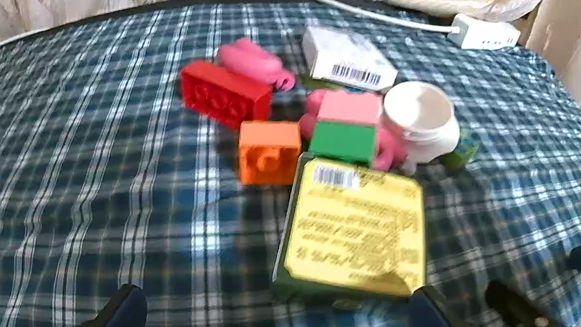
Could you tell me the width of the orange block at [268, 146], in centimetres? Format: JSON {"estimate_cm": 3.2}
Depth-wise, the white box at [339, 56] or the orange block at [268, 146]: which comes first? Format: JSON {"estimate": "orange block"}
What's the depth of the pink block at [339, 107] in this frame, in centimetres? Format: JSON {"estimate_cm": 15.8}
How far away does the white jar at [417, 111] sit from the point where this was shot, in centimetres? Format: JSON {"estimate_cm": 19.0}
